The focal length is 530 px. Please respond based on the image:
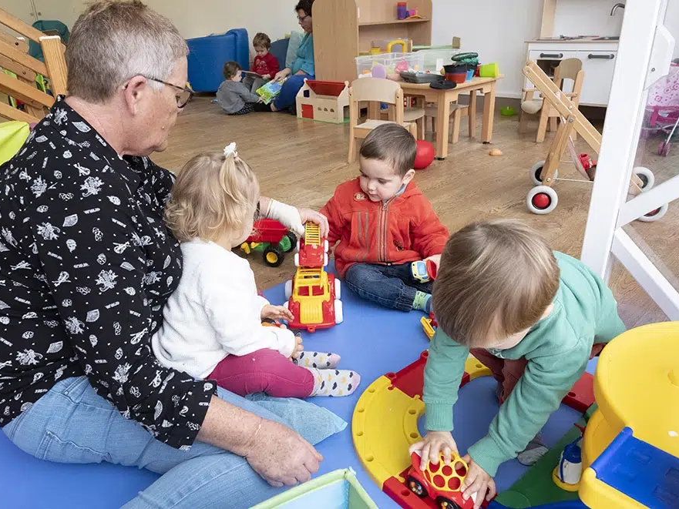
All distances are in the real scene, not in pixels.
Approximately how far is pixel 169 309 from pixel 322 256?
1.95 feet

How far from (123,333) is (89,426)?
0.25 meters

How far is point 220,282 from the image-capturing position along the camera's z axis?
1.00m

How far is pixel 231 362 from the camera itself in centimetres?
109

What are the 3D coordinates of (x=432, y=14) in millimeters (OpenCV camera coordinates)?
(805, -2079, 4631)

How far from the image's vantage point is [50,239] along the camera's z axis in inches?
29.1

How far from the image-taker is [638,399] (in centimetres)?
74

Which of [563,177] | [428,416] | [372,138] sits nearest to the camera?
[428,416]

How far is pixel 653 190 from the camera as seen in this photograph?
134 centimetres

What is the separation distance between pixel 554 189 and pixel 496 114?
211 cm

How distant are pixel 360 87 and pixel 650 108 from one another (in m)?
2.00

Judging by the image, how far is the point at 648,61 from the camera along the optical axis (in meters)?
1.24

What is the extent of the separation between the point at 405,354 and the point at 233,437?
608 millimetres

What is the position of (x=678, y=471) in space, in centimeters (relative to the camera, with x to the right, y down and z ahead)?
(40, 26, 64)

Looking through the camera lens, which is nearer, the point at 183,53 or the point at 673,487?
the point at 673,487

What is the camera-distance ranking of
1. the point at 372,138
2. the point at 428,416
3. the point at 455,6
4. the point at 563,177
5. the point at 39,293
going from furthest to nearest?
1. the point at 455,6
2. the point at 563,177
3. the point at 372,138
4. the point at 428,416
5. the point at 39,293

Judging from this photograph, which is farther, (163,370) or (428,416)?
(428,416)

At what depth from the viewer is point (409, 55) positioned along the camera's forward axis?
12.3 ft

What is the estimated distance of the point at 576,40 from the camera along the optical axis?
3.70 m

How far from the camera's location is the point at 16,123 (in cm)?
184

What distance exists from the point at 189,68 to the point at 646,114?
530 cm

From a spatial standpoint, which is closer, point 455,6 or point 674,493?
point 674,493

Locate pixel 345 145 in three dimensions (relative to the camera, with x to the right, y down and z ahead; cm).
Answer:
(4, -74, 362)
